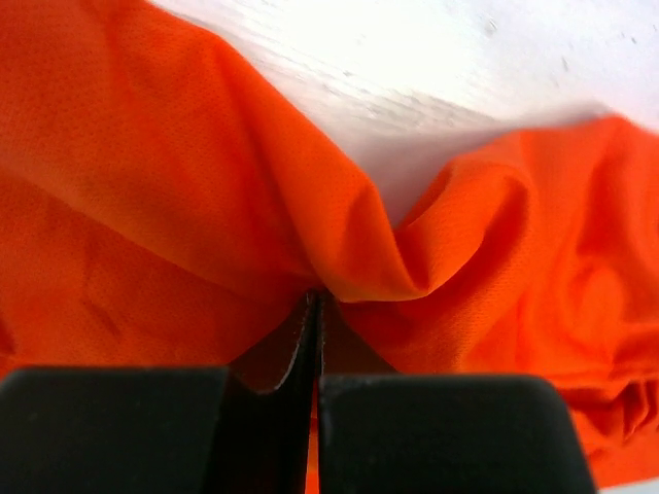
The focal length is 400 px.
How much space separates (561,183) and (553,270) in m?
0.036

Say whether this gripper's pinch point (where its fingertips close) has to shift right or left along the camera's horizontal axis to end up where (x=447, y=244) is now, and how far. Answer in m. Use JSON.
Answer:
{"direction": "right", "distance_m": 0.043}

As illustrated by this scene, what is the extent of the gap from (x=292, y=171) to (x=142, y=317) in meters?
0.067

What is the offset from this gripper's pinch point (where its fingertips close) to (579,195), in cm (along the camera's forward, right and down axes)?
(0.6, 10.3, -4.6)

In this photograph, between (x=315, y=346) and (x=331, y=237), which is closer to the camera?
(x=315, y=346)

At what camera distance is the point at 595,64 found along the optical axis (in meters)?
0.143

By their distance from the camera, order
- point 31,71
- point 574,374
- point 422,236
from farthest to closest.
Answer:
1. point 574,374
2. point 422,236
3. point 31,71

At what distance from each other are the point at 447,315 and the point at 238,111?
0.093 meters

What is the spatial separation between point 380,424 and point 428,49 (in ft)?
0.408

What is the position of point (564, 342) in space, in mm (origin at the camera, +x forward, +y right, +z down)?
(178, 102, 41)

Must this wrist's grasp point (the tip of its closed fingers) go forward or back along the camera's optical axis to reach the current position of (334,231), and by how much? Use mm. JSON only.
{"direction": "back", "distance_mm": 24}

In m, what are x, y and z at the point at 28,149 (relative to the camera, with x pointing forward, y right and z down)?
(0.102, -0.079, -0.026)

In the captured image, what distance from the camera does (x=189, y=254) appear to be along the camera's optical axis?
0.406ft

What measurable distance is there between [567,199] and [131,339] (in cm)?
16.4

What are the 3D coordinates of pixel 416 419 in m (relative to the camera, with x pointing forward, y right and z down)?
(0.031, 0.006, 0.013)

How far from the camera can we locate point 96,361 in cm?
12.8

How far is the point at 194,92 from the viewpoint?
11.0 centimetres

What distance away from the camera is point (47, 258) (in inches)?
4.53

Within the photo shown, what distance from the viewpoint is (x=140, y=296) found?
4.97 inches

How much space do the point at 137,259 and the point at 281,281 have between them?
0.046 metres

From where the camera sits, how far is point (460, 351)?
0.137 meters

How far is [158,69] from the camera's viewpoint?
10.6 centimetres

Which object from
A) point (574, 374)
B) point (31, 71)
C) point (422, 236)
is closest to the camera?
point (31, 71)

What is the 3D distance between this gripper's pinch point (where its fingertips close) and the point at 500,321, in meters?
0.077

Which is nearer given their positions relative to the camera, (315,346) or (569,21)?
(315,346)

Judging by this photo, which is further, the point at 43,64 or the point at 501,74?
the point at 501,74

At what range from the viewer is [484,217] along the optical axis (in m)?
0.134
